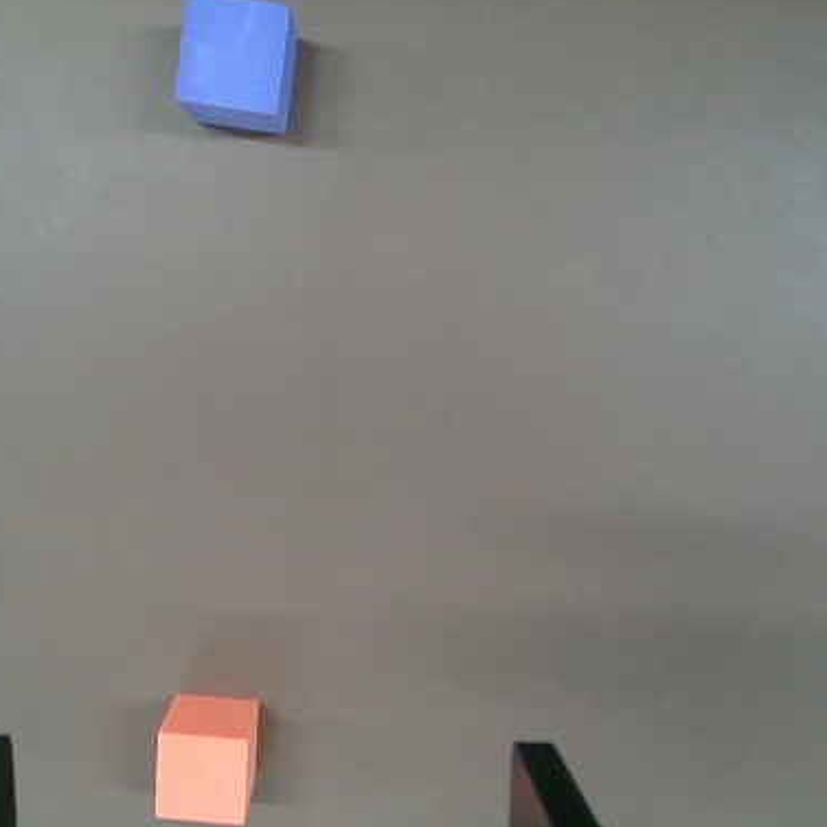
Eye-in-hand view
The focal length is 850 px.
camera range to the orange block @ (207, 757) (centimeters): 55.7
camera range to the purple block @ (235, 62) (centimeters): 48.2
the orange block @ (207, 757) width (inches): 2.6
